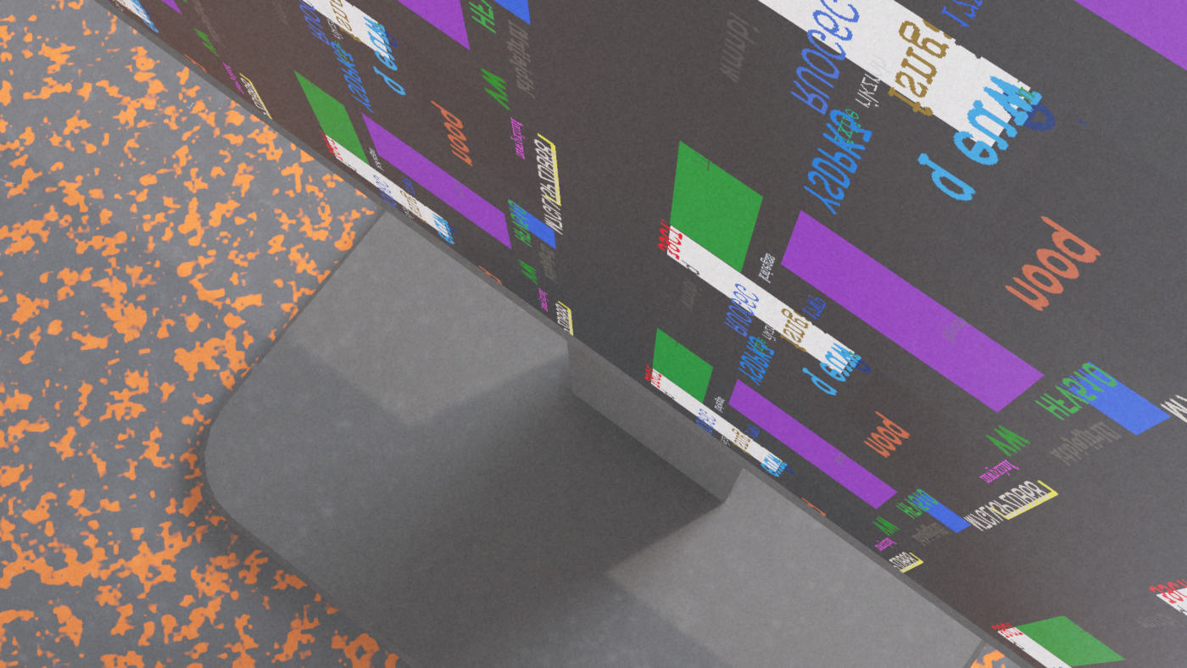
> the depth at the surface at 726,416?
That's 27.3 cm.
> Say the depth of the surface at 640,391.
I'd estimate 30.7 cm.
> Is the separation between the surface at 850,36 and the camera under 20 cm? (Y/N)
Y
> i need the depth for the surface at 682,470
Around 40.9 cm.
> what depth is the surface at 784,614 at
It's about 40.2 cm away.
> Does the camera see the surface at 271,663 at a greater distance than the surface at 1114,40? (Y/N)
Y
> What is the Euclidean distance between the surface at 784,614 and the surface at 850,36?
It's about 30.0 cm.
